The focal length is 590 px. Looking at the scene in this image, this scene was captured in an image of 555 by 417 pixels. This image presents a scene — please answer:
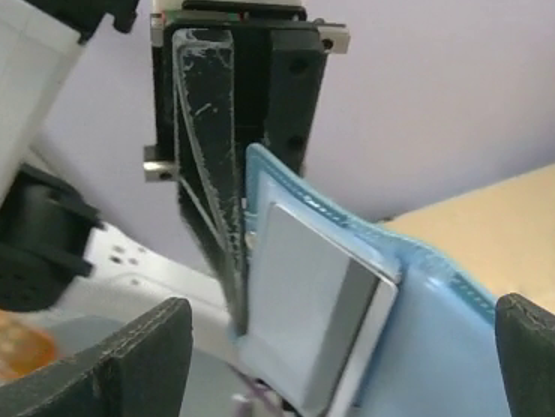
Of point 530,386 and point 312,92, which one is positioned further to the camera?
point 312,92

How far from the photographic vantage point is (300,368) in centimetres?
22.8

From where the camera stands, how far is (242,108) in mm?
253

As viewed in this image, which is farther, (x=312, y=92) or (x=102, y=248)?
(x=102, y=248)

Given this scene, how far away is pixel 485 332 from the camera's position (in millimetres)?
171

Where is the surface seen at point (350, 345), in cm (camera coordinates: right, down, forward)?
(2.6, 4.8, 20.3)

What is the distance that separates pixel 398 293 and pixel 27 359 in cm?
77.9

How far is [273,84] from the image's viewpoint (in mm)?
235

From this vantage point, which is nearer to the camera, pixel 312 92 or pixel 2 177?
pixel 312 92

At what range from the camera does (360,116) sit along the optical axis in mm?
737

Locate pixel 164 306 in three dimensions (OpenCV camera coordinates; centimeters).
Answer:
(-2.5, 2.2, 13.5)

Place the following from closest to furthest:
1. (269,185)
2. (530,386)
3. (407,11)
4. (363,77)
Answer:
(530,386), (269,185), (407,11), (363,77)

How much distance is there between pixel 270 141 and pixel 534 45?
21.72 inches

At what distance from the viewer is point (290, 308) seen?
222 mm

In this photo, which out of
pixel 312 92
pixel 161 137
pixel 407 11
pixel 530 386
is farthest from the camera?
pixel 407 11

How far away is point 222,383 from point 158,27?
1.882 ft

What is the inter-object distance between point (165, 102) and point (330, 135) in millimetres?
517

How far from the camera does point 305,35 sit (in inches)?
9.20

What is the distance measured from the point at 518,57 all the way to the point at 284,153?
21.38 inches

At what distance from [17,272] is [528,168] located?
0.656 m

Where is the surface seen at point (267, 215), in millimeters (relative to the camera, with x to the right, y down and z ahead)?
(-3, 3, 216)

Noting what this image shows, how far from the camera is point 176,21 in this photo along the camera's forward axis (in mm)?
227

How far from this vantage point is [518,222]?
712 mm
